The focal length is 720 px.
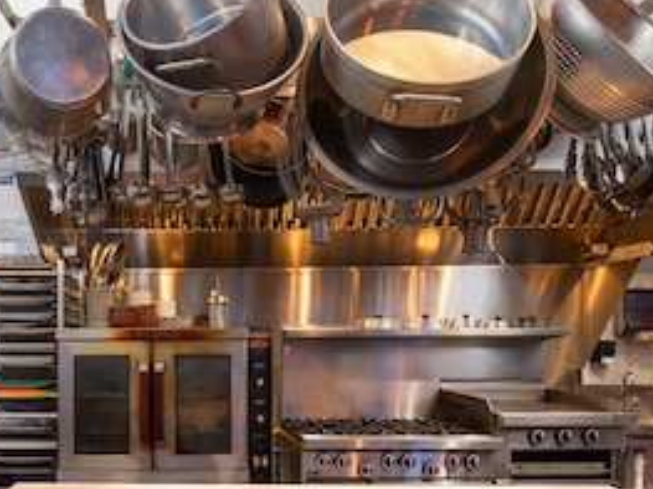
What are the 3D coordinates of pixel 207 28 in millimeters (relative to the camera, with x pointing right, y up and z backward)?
(-287, 490, -1738)

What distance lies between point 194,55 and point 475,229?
1135 millimetres

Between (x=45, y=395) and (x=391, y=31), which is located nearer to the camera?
(x=391, y=31)

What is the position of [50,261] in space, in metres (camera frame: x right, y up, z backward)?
(-1.58, -0.10, -3.98)

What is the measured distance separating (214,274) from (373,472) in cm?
163

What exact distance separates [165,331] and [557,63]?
8.36ft

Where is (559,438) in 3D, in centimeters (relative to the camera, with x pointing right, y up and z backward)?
(121, -104, -398)

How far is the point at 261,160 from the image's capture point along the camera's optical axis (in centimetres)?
218

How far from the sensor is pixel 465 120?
5.90 ft

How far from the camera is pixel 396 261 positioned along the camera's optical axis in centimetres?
477

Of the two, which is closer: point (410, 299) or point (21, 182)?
point (21, 182)

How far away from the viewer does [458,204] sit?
2403 millimetres

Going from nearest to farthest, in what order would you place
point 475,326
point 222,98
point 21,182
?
point 222,98 < point 21,182 < point 475,326

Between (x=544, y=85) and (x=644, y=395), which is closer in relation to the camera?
(x=544, y=85)

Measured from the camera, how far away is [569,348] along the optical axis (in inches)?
194

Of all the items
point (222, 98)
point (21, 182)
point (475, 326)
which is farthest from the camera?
point (475, 326)

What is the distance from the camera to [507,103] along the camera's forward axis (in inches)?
73.5

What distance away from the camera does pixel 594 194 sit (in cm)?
226

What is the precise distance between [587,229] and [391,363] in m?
1.43

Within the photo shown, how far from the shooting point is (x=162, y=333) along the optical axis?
380 cm

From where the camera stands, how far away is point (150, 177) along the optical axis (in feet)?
7.03

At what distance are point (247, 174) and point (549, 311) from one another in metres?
3.24

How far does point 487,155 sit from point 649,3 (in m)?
0.78
